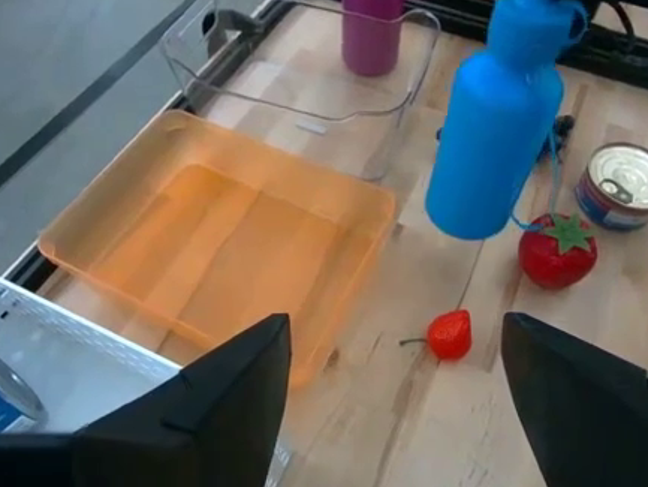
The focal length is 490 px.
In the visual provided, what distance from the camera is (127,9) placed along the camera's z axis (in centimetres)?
223.6

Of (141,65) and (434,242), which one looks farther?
(141,65)

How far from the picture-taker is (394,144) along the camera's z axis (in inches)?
21.48

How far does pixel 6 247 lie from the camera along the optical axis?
5.107 ft

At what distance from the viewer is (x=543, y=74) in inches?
11.35

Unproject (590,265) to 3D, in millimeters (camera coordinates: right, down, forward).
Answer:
(229, 19, 400)

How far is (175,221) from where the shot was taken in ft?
1.64

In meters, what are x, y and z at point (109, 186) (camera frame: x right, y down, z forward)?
(-0.202, -0.054, 0.471)

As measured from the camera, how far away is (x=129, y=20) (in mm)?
2192

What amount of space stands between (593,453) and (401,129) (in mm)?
516

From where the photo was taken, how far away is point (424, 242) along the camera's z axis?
47.6 cm

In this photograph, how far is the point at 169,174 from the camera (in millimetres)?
526

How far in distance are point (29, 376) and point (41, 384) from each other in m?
0.01

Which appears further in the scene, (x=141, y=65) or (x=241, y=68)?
(x=141, y=65)

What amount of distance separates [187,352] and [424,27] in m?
0.52

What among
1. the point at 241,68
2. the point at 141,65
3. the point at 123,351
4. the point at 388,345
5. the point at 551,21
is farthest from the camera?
the point at 141,65

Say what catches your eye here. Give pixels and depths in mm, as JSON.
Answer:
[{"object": "pink bottle", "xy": [376, 11], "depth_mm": 532}]

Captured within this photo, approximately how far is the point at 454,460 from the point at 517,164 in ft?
0.75
